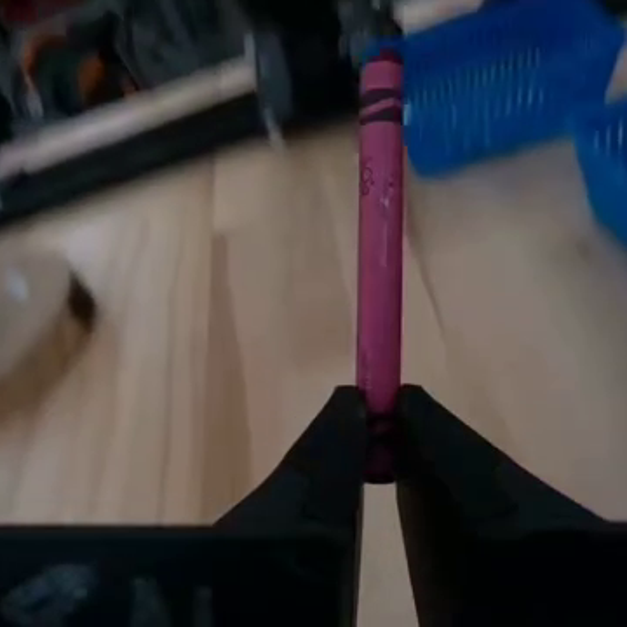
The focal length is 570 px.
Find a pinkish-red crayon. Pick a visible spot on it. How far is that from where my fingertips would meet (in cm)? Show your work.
Where the fingertips would meet: pixel (380, 417), depth: about 11.0 cm
Pinkish-red crayon: pixel (378, 227), depth: about 9.8 cm
Forward = object depth - fingertip depth = 9.8 - 11.0 = -1.2 cm
Right of the fingertips: about -0.1 cm
Down from the fingertips: about -3.5 cm
Total distance = sqrt(forward^2 + right^2 + down^2) = sqrt((-1.2)^2 + (-0.1)^2 + (-3.5)^2) = 3.7 cm
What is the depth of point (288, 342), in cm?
33.3
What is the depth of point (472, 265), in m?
0.330
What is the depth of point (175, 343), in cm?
36.1
